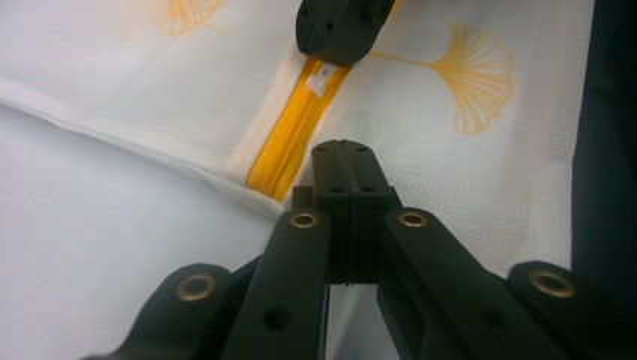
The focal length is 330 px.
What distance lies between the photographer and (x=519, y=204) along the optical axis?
10.5cm

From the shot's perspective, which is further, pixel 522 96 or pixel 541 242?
pixel 522 96

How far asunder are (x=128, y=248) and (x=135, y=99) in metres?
0.060

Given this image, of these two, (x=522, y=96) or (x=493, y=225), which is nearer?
(x=493, y=225)

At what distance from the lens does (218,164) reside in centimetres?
11.5

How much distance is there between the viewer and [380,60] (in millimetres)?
132

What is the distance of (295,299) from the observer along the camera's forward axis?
46mm

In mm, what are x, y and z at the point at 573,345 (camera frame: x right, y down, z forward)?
(32, 21, 41)

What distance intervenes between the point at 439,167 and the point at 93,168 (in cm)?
12.4

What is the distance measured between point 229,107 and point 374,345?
3.80 inches

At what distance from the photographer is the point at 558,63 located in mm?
130

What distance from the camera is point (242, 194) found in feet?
0.354

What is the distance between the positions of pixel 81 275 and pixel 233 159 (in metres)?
0.060

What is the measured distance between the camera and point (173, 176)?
115mm

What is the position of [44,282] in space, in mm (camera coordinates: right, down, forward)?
(-86, 32, 101)

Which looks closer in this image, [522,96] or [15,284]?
[15,284]

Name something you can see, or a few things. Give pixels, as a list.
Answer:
- mesh bag (187,98)

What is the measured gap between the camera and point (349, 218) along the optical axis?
0.068 metres
